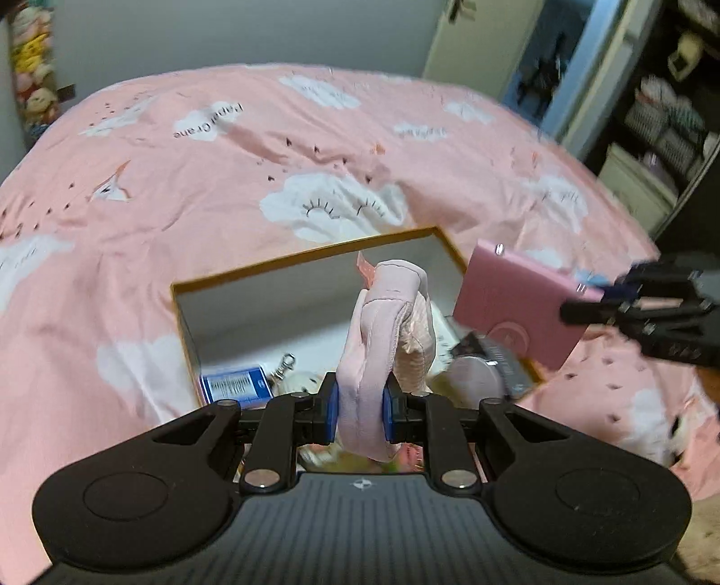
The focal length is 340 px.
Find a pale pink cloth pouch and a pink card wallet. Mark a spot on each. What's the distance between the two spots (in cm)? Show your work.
Pale pink cloth pouch: at (391, 336), depth: about 13.6 cm
Pink card wallet: at (511, 297), depth: about 22.0 cm
Gap across the image: about 9.5 cm
Depth gap = 22.0 - 13.6 = 8.4 cm
Distance = sqrt(gap across the image^2 + depth gap^2) = sqrt(9.5^2 + 8.4^2) = 12.7 cm
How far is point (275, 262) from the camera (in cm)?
29.5
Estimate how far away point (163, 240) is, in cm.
39.4
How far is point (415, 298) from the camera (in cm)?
15.4
